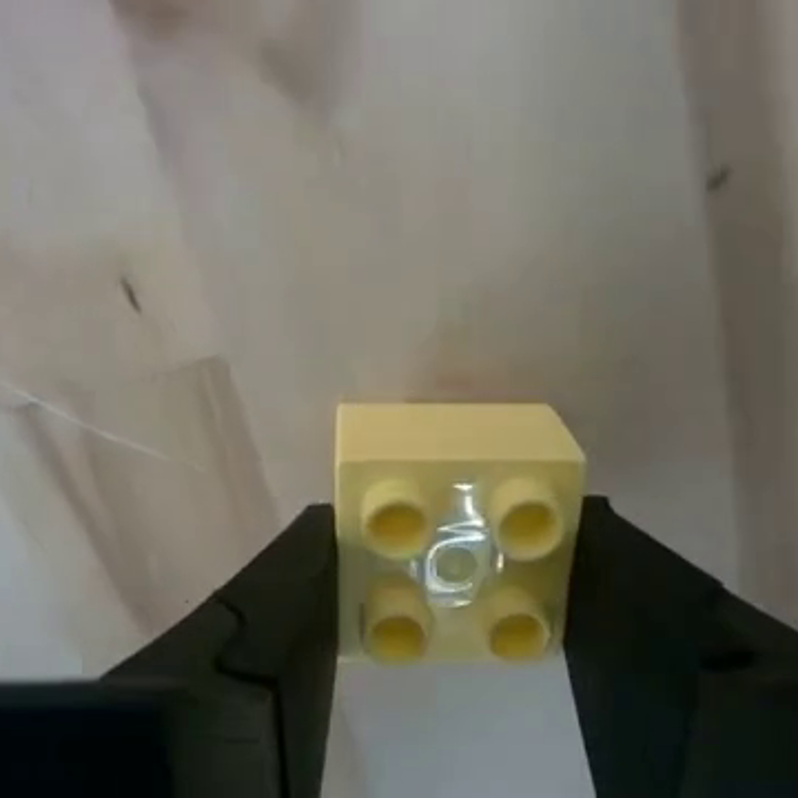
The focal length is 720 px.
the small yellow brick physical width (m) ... 0.031
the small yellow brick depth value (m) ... 0.093
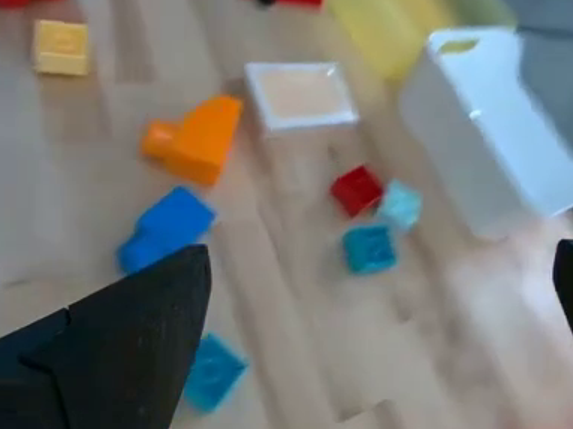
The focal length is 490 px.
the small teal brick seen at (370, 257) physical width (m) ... 0.035
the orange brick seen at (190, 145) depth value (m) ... 0.336
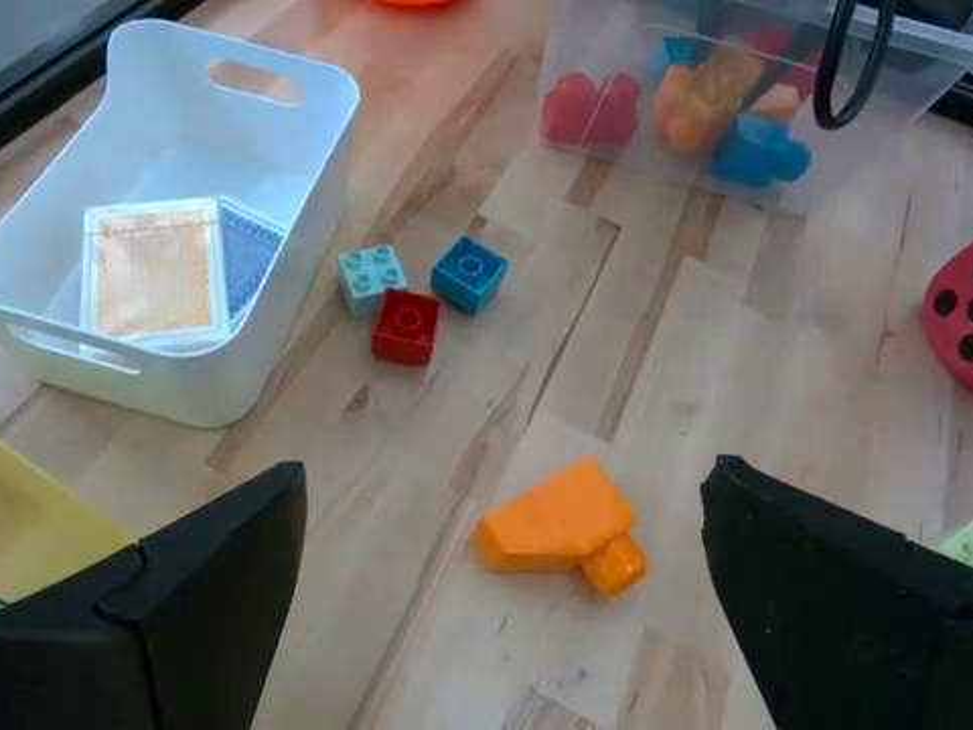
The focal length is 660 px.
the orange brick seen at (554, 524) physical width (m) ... 0.037
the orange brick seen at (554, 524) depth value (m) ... 0.289
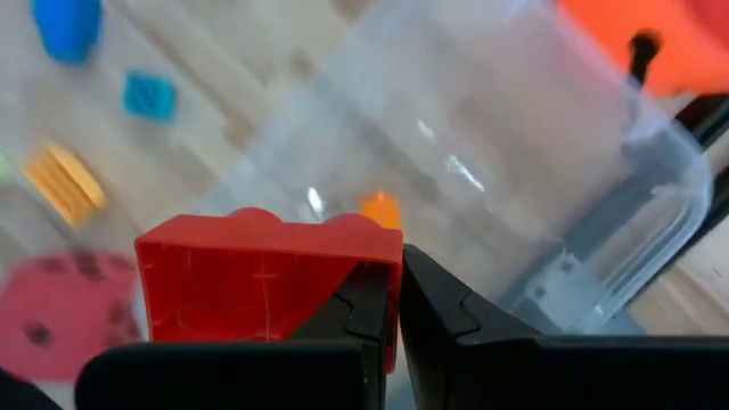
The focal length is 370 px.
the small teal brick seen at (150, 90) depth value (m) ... 0.302
